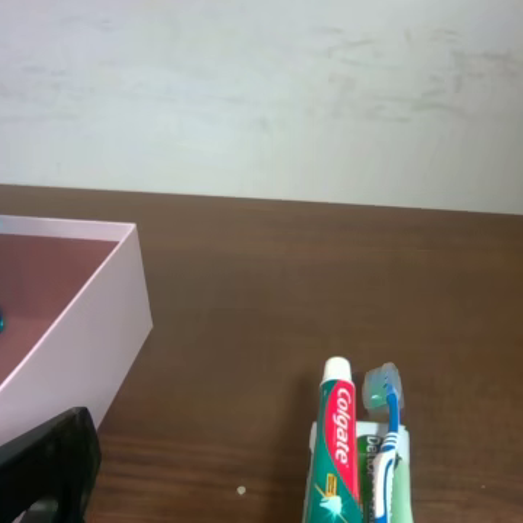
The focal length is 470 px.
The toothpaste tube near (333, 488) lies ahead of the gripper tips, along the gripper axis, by 3.2 inches.
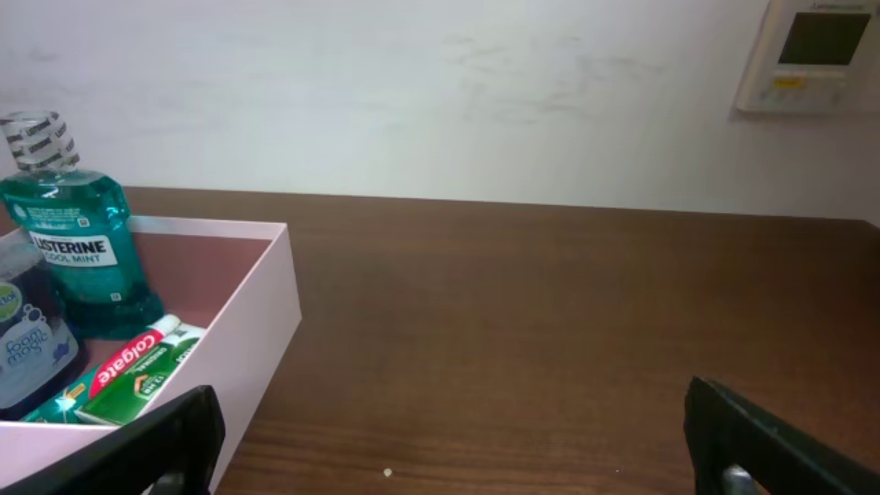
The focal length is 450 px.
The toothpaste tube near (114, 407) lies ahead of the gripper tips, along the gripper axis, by 5.1 inches.
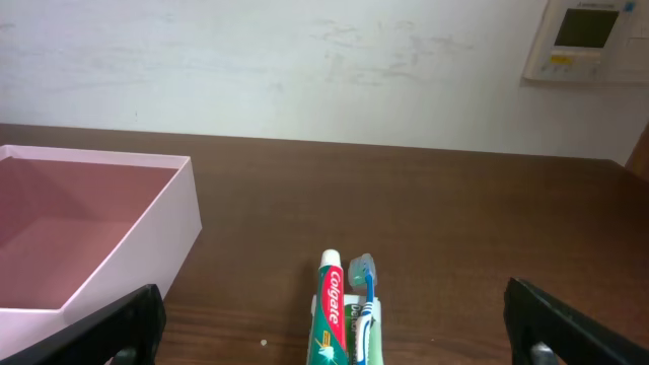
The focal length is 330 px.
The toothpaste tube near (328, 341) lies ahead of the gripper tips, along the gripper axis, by 3.2 inches.
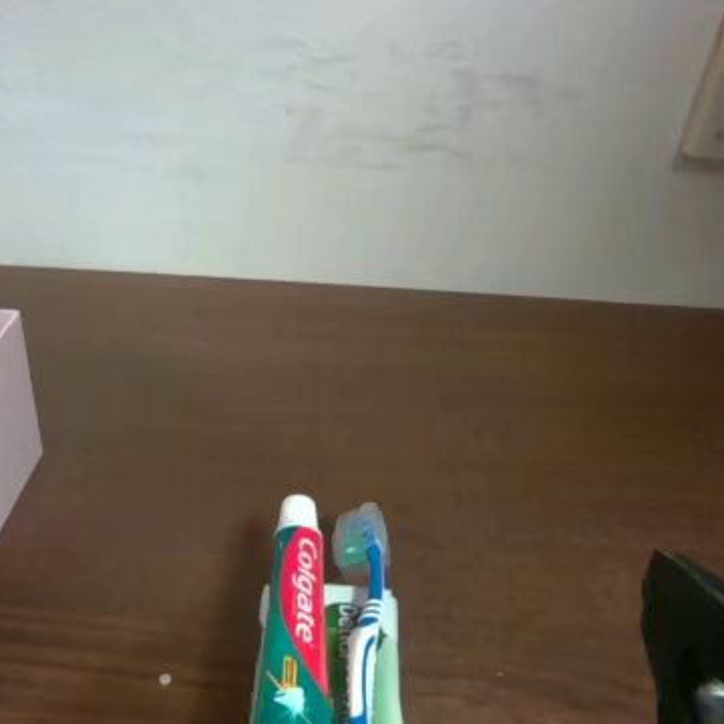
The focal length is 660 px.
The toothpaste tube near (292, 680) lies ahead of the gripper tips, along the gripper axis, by 3.2 inches.
